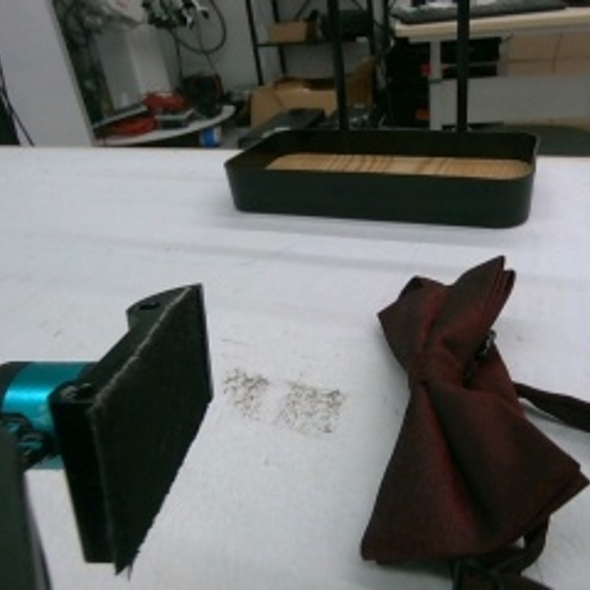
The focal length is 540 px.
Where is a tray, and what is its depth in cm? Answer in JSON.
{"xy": [397, 175], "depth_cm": 30.9}
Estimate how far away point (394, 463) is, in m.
0.15
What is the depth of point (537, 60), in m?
2.11
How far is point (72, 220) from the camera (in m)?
0.38
